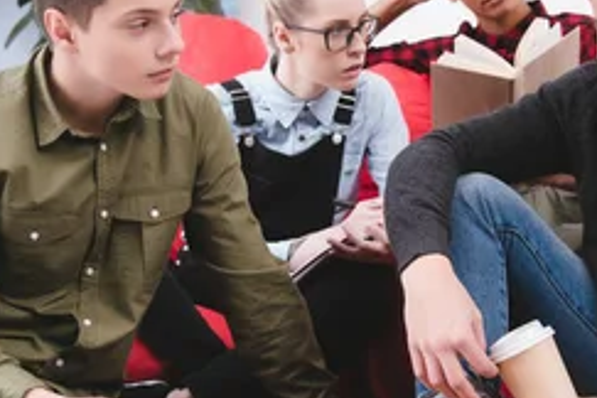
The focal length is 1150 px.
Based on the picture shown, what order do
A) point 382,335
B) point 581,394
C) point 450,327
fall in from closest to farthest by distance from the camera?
point 450,327 → point 581,394 → point 382,335

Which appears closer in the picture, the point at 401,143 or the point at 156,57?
the point at 156,57

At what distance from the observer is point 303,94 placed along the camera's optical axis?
184 centimetres

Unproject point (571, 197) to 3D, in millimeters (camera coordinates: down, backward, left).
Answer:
(-2, -1743, -417)

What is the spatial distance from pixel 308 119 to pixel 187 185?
0.41 m

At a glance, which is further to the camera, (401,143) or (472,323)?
(401,143)

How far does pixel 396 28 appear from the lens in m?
3.51

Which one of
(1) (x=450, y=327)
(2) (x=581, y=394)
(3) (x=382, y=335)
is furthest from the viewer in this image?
(3) (x=382, y=335)

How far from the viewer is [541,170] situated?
4.77ft

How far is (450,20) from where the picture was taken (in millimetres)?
3350

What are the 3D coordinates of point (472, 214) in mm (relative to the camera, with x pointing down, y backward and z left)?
(19, -1351, -206)

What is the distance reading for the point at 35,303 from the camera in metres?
1.42

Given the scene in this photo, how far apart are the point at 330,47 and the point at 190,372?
1.87 feet

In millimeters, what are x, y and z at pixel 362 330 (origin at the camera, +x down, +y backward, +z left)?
(212, -1846, -103)

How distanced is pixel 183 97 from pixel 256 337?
329mm

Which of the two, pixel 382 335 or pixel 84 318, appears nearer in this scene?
pixel 84 318

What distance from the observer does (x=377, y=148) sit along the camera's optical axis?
186 cm

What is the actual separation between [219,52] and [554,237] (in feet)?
3.60

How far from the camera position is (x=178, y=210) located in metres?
1.48

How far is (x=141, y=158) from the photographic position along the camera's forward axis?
57.0 inches

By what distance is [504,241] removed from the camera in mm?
1356

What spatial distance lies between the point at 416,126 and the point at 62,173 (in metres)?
0.86

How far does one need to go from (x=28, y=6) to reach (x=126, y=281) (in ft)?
6.70
